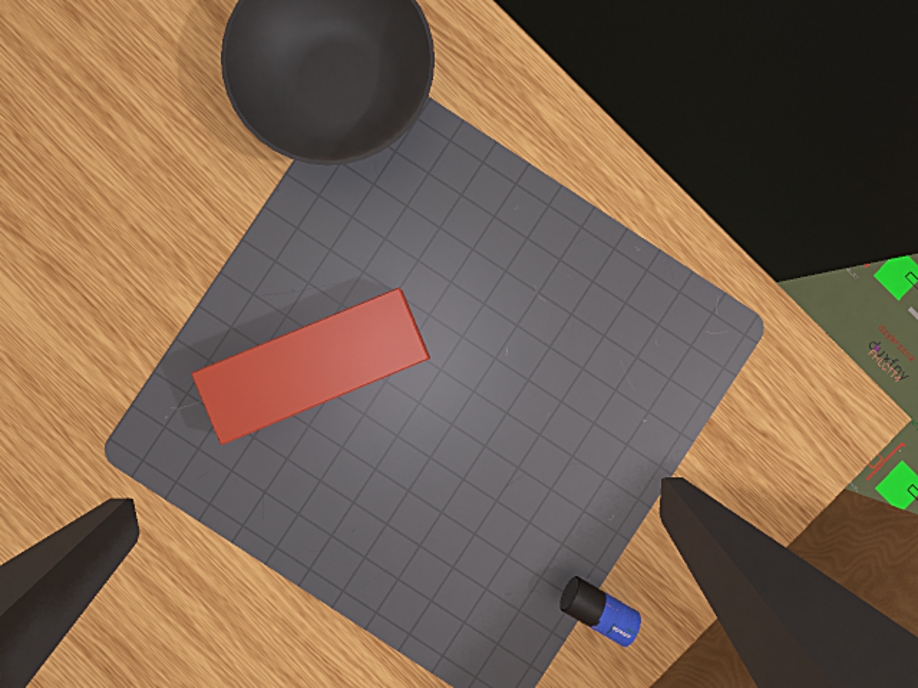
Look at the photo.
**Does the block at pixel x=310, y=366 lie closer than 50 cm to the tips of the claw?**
yes

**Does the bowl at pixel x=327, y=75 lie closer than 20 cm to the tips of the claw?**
no

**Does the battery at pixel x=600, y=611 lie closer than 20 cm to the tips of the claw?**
no

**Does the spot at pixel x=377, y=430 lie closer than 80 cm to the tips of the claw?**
yes

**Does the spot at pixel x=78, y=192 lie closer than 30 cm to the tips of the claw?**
no

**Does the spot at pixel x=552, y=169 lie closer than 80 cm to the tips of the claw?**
yes

